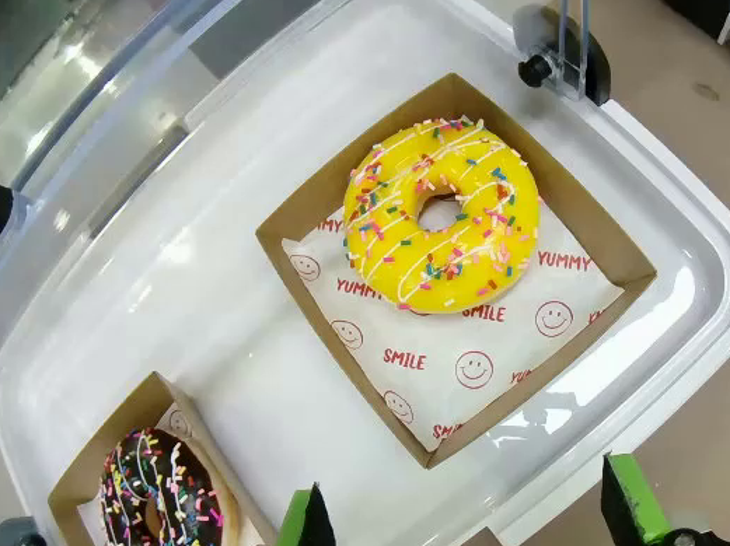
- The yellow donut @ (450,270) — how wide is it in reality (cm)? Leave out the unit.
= 8.7
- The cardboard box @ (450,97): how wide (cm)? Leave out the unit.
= 13.5
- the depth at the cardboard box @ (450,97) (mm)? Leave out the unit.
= 241
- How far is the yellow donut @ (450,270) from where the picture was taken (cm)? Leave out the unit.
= 21.3
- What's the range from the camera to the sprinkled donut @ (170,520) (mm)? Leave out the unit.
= 216
